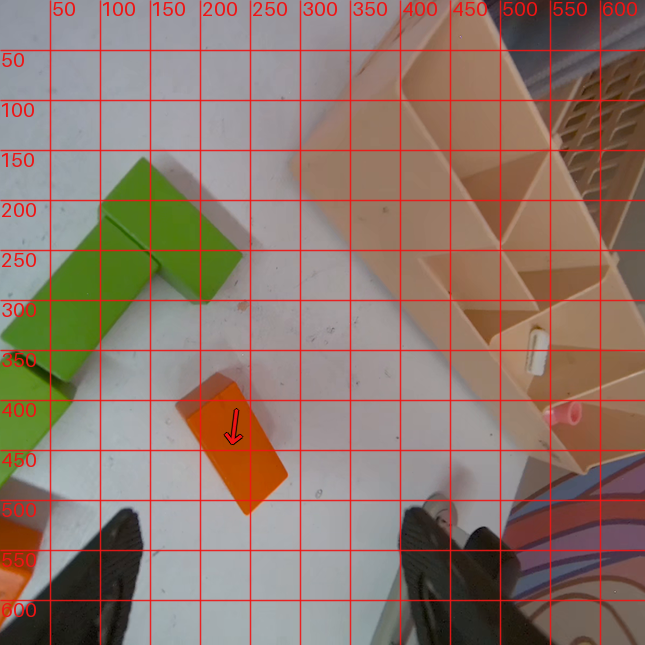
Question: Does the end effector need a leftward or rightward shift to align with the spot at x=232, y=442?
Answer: Left

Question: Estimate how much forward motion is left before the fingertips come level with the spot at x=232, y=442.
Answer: About 7.4 centimetres

